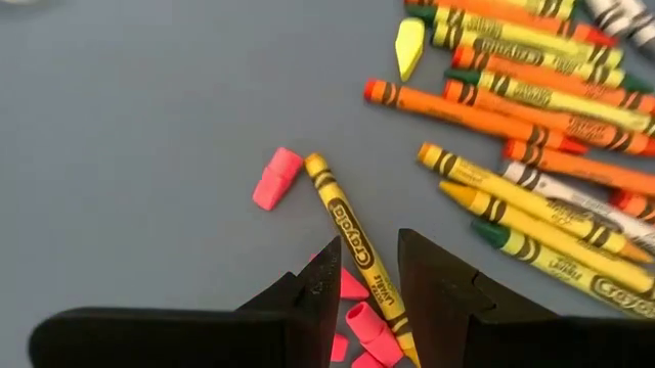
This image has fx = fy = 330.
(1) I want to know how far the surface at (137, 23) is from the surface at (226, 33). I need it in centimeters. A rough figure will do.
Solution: 4 cm
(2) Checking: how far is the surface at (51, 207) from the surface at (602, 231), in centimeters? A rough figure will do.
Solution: 22 cm
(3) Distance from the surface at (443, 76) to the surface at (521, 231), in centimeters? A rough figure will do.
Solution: 7 cm
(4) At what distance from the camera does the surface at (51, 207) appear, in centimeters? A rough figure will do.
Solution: 14 cm
